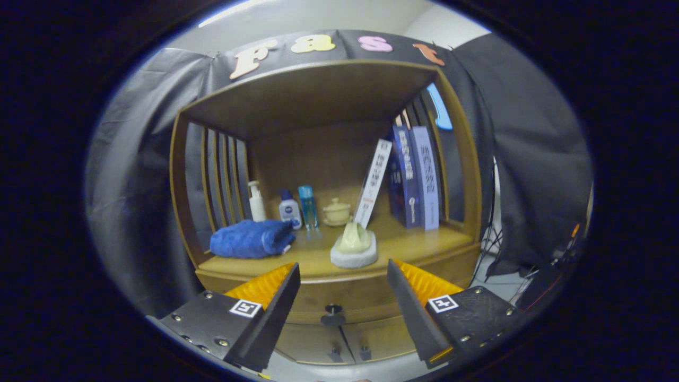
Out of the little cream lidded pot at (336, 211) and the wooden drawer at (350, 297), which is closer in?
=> The wooden drawer.
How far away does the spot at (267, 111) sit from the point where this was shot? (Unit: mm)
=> 350 mm.
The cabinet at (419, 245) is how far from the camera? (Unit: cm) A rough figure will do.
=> 27 cm.
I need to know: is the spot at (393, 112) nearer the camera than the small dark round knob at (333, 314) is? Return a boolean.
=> False
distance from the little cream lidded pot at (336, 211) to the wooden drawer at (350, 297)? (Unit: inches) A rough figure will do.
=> 11 in.
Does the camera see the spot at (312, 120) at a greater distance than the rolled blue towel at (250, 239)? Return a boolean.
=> True
